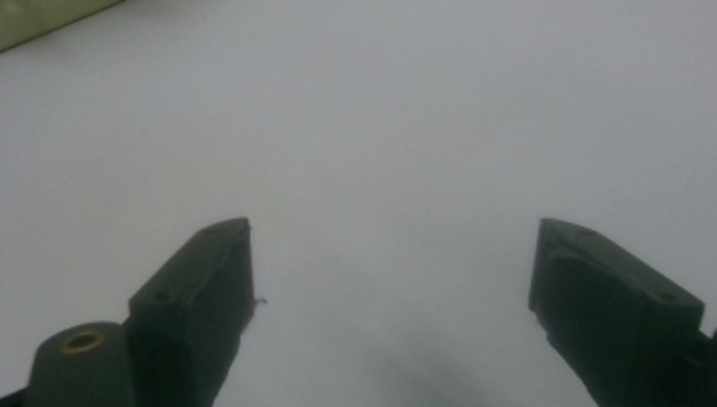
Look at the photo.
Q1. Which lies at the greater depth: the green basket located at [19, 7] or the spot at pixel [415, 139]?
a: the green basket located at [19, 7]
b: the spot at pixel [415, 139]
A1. a: the green basket located at [19, 7]

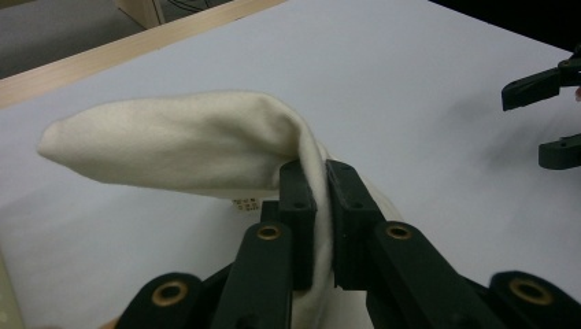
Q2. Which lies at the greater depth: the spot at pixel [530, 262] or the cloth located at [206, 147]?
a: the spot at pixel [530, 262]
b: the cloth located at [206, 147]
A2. a: the spot at pixel [530, 262]

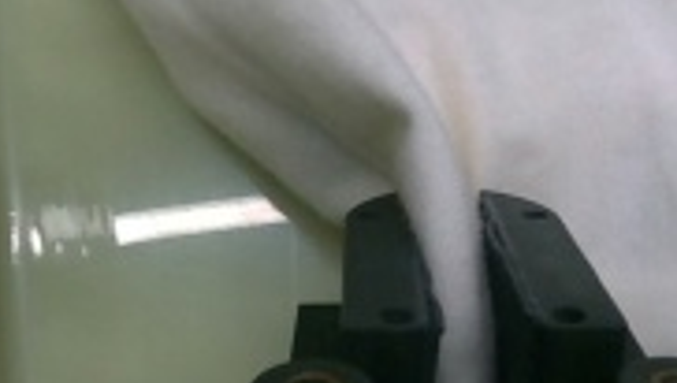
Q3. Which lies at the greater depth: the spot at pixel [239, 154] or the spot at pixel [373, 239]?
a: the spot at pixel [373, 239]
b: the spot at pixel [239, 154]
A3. b: the spot at pixel [239, 154]

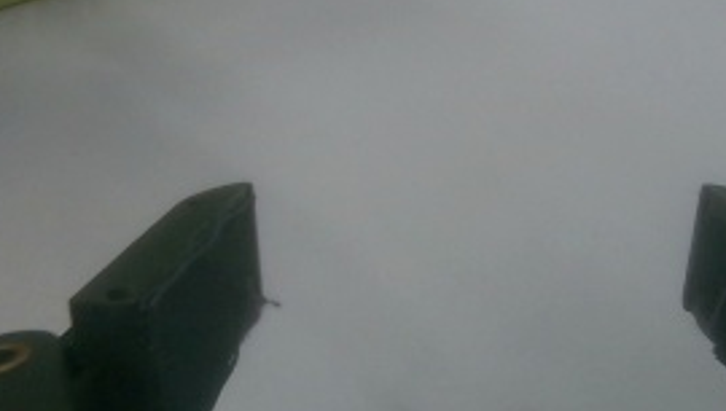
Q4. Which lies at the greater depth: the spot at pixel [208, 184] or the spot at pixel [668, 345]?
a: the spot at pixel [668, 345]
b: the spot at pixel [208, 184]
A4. b: the spot at pixel [208, 184]

